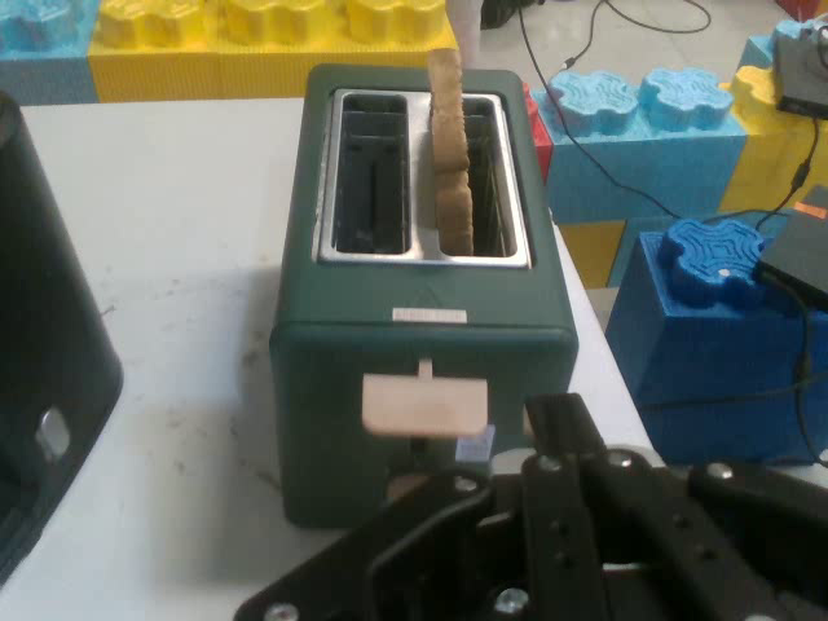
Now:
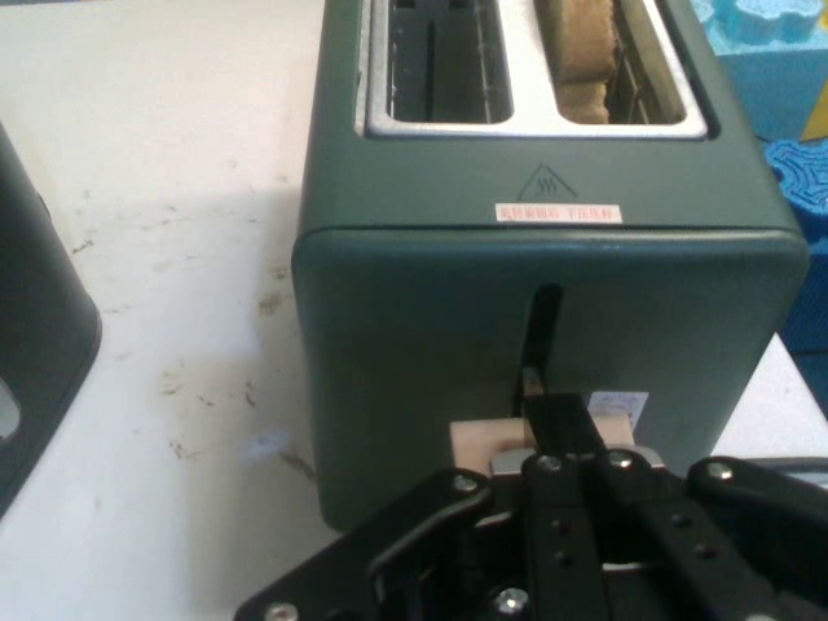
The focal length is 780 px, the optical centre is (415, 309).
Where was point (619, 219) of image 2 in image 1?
[465, 320]
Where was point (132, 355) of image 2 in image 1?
[146, 396]
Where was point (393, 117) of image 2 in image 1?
[336, 248]
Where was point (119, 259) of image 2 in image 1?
[135, 322]
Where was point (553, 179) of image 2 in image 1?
[428, 292]
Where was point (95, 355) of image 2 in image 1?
[118, 395]
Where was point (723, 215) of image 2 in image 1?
[528, 318]
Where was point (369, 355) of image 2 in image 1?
[316, 399]
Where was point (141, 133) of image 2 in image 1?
[151, 220]
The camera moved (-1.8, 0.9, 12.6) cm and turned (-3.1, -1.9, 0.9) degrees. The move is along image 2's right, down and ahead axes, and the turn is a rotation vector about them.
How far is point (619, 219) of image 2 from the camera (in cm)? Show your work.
In image 1: (465, 320)
Lens distortion: small
Corrected for the turn = (465, 320) rotated by (3.1, 1.9, -0.9) degrees = (491, 277)
Shift in x = 491 - 619 = -128 px
Pixels from centre = 491 - 415 = 76 px
Depth = (focal length · move right - pixels from centre · move ahead) / shift = (780 · (-1.8) - 76 · 12.6) / (-128) = (-1404 - 957.6) / (-128) = -2361.6 / (-128) = 18.4 cm
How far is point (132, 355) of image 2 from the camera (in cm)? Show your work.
In image 1: (146, 396)
Lens distortion: small
Corrected for the turn = (146, 396) rotated by (3.1, 1.9, -0.9) degrees = (177, 357)
Shift in x = 177 - 132 = 45 px
Pixels from centre = 177 - 415 = -238 px
Depth = (focal length · move right - pixels from centre · move ahead) / shift = (780 · (-1.8) - (-238) · 12.6) / 45 = (-1404 - (-2998.8)) / 45 = 1594.8 / 45 = 35.4 cm
